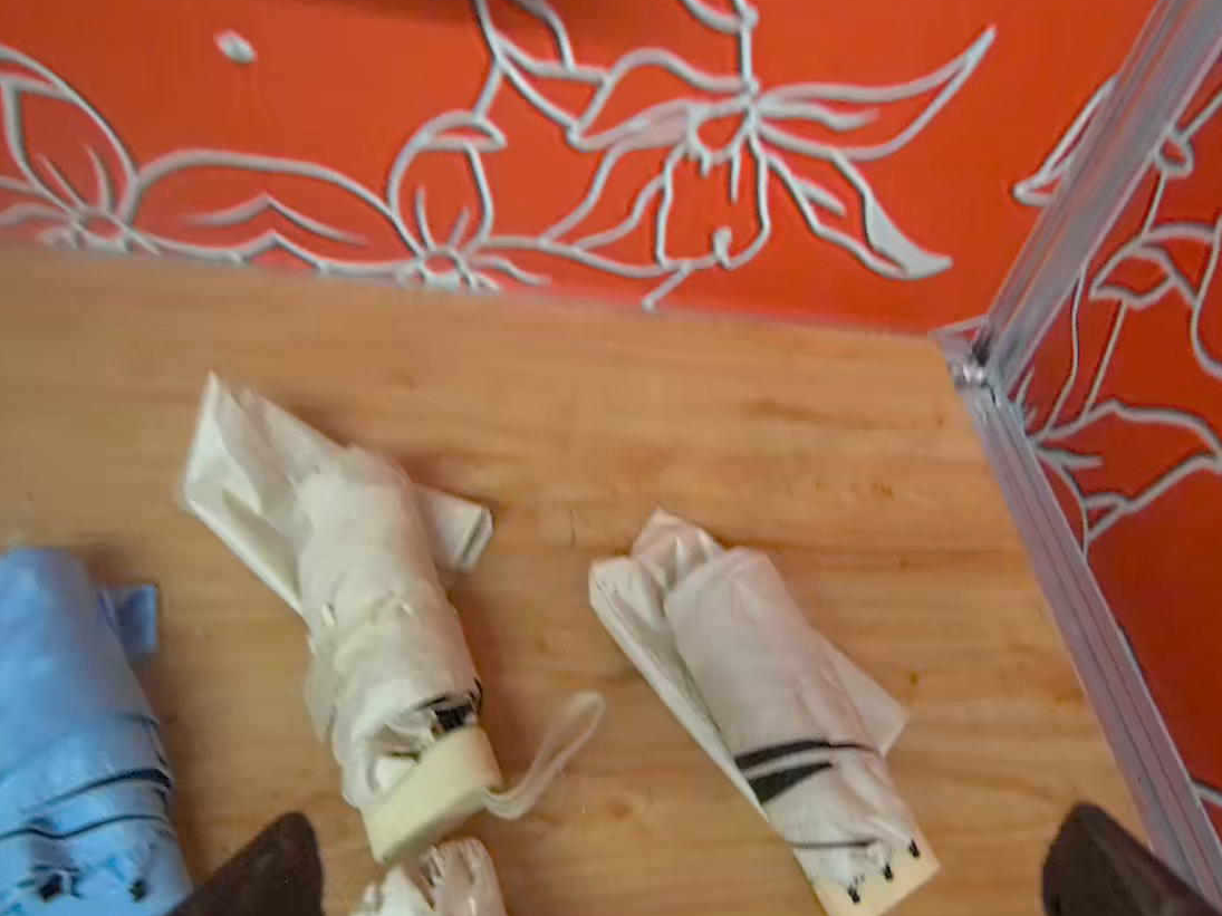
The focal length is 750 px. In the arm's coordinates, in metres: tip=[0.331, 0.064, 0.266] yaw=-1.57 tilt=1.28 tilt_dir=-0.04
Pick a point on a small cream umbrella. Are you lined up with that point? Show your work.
Small cream umbrella: at (788, 709)
Going straight down, the gripper lands: below the image
Offset right in the image ≈ 0.076 m
Offset up in the image ≈ 0.129 m
Image right, in the arm's axes = (cos(yaw), sin(yaw)) = (cos(-1.57), sin(-1.57)) = (0.001, -1.000)
Image up, in the arm's axes = (-sin(yaw), cos(yaw)) = (1.000, 0.001)
Move = offset right × image right + offset up × image up = 0.076 × (0.001, -1.000) + 0.129 × (1.000, 0.001) = (0.129, -0.076) m
Target = tip + move = (0.331, 0.064) + (0.129, -0.076) = (0.460, -0.012) m
Distance to move = √(0.129² + (-0.076)²) = 0.150 m
Lined up (within 0.02 m)? 0.150 ≥ 0.02, so no
